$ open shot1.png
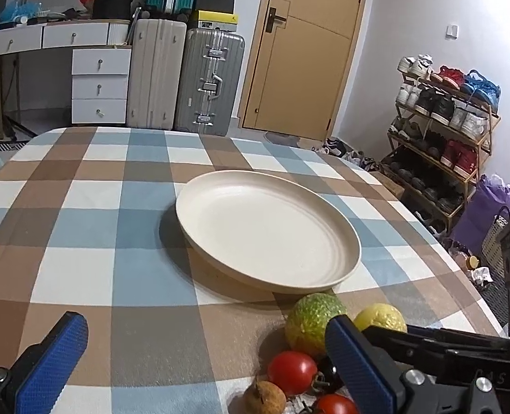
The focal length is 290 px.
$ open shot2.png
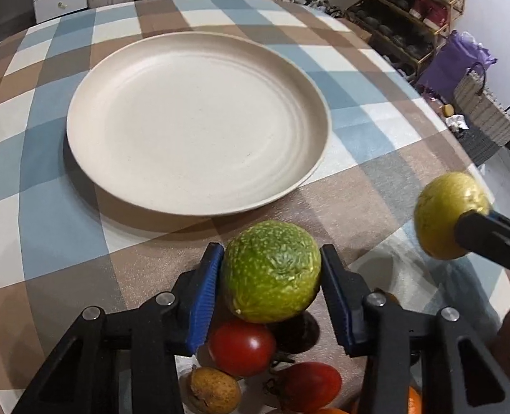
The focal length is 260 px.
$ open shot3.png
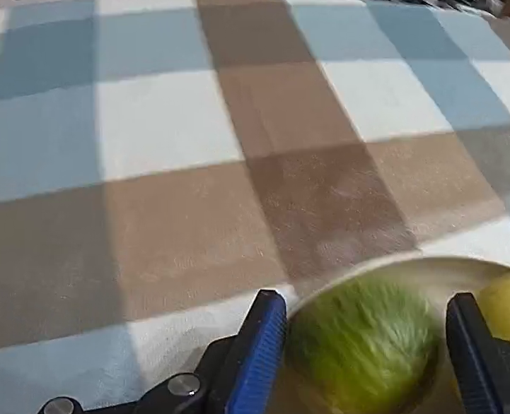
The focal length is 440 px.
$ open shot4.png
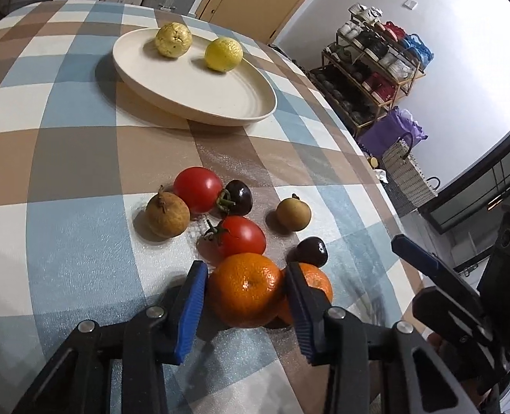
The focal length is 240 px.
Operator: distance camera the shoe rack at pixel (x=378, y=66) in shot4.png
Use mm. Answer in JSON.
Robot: {"result_mm": 1208}
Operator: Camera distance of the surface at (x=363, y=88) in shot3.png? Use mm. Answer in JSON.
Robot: {"result_mm": 245}
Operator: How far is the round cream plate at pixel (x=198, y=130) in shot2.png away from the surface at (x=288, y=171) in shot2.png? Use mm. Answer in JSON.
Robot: {"result_mm": 72}
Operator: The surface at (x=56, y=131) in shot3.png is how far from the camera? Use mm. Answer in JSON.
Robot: {"result_mm": 195}
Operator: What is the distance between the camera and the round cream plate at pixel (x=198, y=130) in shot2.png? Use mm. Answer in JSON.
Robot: {"result_mm": 179}
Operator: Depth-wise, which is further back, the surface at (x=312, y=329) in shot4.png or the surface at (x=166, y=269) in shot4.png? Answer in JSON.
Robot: {"result": "surface at (x=166, y=269) in shot4.png"}
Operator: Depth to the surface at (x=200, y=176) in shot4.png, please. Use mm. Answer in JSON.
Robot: {"result_mm": 139}
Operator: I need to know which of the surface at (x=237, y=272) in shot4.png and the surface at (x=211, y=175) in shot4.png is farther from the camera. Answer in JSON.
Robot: {"result": "surface at (x=211, y=175) in shot4.png"}
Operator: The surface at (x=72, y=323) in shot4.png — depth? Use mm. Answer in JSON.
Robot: {"result_mm": 79}
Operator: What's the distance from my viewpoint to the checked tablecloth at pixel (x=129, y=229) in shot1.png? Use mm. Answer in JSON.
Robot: {"result_mm": 256}
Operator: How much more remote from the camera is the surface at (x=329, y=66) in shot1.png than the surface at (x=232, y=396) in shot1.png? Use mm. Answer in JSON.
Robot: {"result_mm": 2153}
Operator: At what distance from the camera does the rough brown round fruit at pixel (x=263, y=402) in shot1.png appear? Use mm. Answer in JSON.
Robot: {"result_mm": 131}
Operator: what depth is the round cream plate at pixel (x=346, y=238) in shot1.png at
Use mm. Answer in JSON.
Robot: {"result_mm": 315}
